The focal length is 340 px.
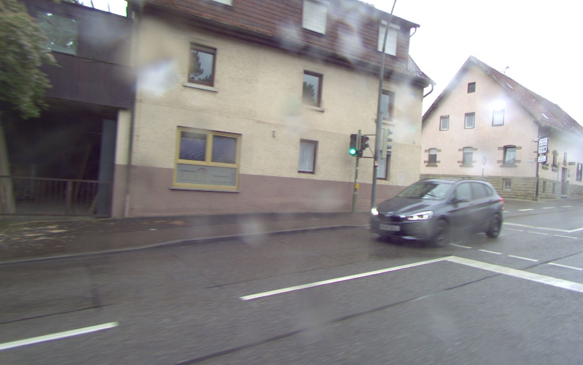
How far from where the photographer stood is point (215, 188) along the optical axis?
37.6 feet

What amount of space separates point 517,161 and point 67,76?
1118 inches

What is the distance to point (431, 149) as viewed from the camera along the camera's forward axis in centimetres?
3147

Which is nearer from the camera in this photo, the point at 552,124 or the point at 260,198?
the point at 260,198

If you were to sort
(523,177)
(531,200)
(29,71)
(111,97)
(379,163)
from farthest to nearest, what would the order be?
(523,177) > (531,200) > (379,163) > (111,97) > (29,71)

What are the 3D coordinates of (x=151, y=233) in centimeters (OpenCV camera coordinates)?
(-436, 153, 1056)

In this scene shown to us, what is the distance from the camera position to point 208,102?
11.2 metres

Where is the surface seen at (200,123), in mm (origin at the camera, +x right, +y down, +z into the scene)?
(-2984, -1864, 11134)

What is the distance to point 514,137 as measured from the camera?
2575cm

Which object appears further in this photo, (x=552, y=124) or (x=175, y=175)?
(x=552, y=124)

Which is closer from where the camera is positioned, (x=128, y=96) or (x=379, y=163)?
(x=128, y=96)

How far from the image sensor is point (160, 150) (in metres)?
10.6

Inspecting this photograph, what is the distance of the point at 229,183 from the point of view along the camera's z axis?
11.7 metres

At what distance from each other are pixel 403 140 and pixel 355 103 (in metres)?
3.02

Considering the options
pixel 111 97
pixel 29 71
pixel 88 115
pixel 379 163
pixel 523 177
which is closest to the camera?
pixel 29 71

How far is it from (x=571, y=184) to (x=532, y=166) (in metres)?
9.87

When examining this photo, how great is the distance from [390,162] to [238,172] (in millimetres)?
6955

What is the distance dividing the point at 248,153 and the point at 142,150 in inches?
133

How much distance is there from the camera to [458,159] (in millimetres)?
29167

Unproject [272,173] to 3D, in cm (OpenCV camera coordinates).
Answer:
(-71, -31, 1236)

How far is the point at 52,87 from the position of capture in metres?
9.19

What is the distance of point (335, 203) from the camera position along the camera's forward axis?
1362 centimetres

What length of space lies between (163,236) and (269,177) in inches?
159
